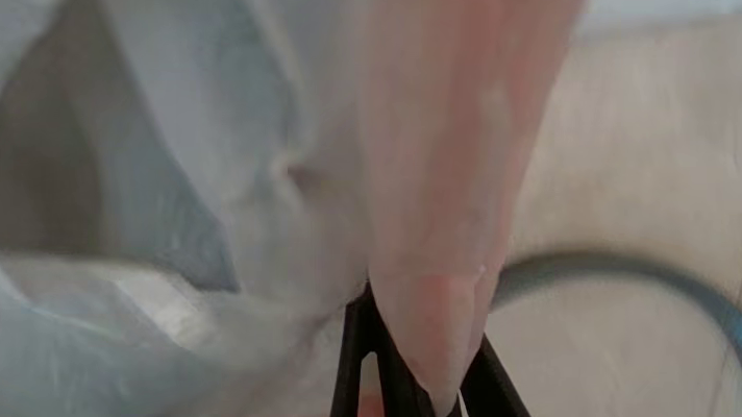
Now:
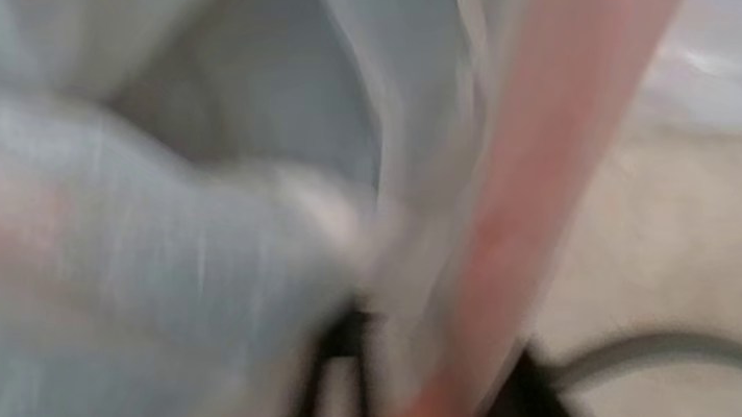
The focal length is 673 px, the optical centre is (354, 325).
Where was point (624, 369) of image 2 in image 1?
[511, 300]
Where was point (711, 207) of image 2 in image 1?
[569, 115]
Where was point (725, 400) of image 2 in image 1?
[622, 315]
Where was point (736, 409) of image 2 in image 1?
[634, 321]
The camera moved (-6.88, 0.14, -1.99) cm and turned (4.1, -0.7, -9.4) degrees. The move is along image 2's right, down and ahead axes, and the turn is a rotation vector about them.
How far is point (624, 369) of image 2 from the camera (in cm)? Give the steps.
Same point in image 1: (511, 300)
Lens distortion: small
Without the rotation = (511, 300) rotated by (-4.1, 0.7, 9.4) degrees = (518, 375)
Parallax in x = 518 - 624 = -106 px
Pixels from centre = 518 - 354 = 164 px
Depth = (focal length * move right - pixels from centre * move ahead) / parallax = (673 * (-6.88) - 164 * (-1.99)) / (-106) = (-4630.24 - (-326.36)) / (-106) = -4303.88 / (-106) = 40.6 cm
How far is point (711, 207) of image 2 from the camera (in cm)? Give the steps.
Same point in image 1: (569, 115)
Lens distortion: small
Without the rotation = (569, 115) rotated by (-4.1, 0.7, 9.4) degrees = (601, 204)
Parallax in x = 601 - 711 = -110 px
Pixels from centre = 601 - 354 = 247 px
Depth = (focal length * move right - pixels from centre * move ahead) / parallax = (673 * (-6.88) - 247 * (-1.99)) / (-110) = (-4630.24 - (-491.53)) / (-110) = -4138.71 / (-110) = 37.6 cm
